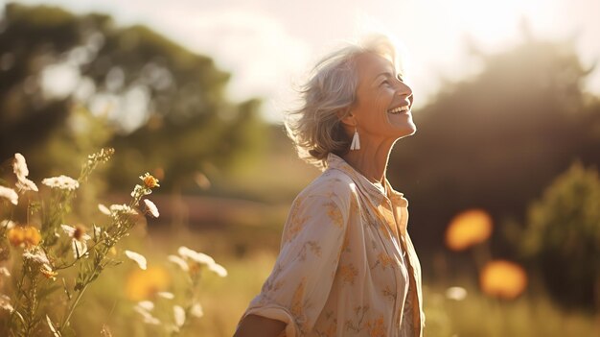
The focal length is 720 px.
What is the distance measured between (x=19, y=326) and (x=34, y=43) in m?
29.1

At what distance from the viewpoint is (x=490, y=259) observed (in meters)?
10.8

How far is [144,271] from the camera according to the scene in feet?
18.7

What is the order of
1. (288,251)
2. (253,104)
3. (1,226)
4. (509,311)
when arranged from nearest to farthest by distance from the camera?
(288,251), (1,226), (509,311), (253,104)

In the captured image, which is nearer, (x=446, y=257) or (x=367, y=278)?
(x=367, y=278)

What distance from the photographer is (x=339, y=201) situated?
8.11 ft

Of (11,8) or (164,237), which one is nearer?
(164,237)

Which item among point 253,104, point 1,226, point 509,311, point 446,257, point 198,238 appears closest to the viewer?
point 1,226

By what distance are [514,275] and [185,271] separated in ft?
21.6

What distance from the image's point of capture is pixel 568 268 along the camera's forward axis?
339 inches

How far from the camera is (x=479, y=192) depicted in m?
13.2

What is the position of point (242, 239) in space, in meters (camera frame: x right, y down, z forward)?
(-1.30, 1.59, 16.14)

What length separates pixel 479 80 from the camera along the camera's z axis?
14.2 metres

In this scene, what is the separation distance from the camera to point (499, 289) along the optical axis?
857 centimetres

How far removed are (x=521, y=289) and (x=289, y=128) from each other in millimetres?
6449

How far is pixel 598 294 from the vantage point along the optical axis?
752 centimetres

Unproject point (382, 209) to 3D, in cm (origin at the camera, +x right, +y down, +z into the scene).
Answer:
(32, 16, 277)

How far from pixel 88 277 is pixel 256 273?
5.91 metres

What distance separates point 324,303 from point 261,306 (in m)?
0.21

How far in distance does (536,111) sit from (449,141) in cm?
171

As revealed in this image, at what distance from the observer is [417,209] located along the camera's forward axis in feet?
42.9

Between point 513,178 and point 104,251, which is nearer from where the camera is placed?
point 104,251

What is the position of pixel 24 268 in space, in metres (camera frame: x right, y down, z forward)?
(-1.02, 0.37, 2.66)
